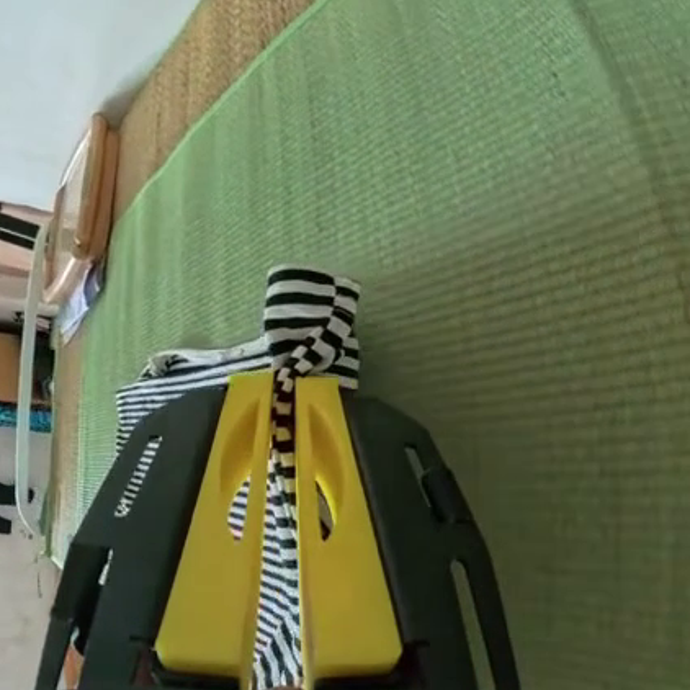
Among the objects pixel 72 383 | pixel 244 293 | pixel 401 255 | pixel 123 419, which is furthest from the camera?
pixel 72 383

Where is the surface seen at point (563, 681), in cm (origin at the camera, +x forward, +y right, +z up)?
(18.6, 12.1, -16.7)

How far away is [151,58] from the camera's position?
0.777m

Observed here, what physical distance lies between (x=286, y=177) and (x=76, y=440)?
31.01 inches

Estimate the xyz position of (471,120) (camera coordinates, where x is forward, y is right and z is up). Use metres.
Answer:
(0.280, 0.086, 0.146)

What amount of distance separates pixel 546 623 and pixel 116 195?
96.8 cm

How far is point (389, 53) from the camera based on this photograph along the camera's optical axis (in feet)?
1.107

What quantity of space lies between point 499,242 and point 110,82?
0.951 m

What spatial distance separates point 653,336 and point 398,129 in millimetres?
227

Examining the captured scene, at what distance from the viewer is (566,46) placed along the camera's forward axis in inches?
9.07

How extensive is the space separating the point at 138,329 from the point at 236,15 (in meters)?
0.490

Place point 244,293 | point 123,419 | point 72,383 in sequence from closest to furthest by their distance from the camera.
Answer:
point 244,293 < point 123,419 < point 72,383

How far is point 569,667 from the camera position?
0.186 metres

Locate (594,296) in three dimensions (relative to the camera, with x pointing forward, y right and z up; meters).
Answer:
(0.217, 0.126, 0.026)

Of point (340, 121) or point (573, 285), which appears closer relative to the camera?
point (573, 285)

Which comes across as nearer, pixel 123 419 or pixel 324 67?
pixel 324 67

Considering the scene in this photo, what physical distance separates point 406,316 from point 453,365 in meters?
0.050

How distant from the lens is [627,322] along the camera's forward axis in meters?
0.203

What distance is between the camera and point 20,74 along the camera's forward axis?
72.0 cm

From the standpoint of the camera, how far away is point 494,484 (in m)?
0.241

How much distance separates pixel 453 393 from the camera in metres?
0.269

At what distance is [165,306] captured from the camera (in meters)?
0.587
